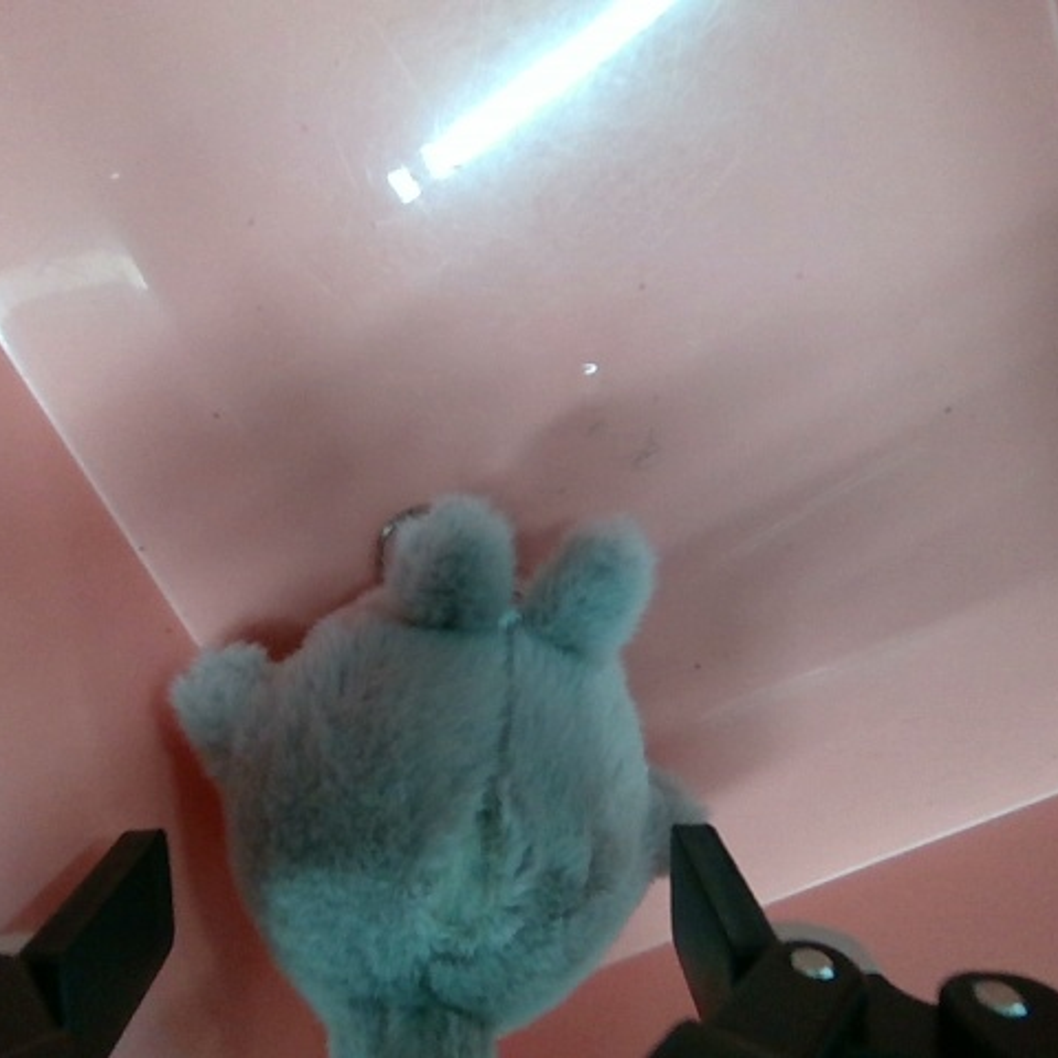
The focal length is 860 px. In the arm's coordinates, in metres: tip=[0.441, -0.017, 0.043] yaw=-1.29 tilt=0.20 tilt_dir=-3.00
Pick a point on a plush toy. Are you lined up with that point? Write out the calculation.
Plush toy: pixel (450, 810)
Spot straight below the gripper: (421, 842)
Gap right in the image ~ 0.006 m
Gap up in the image ~ 0.015 m
Image right, in the arm's axes = (cos(yaw), sin(yaw)) = (cos(-1.29), sin(-1.29)) = (0.277, -0.961)
Image up, in the arm's axes = (-sin(yaw), cos(yaw)) = (0.961, 0.277)
Move = gap right * image right + gap up * image up = 0.006 * (0.277, -0.961) + 0.015 * (0.961, 0.277) = (0.016, -0.002) m
New position = tip + move = (0.441, -0.017) + (0.016, -0.002) = (0.457, -0.019) m
Length of the move = sqrt(0.016**2 + (-0.002)**2) = 0.016 m
Lined up (within 0.02 m)? 0.016 < 0.02, so yes
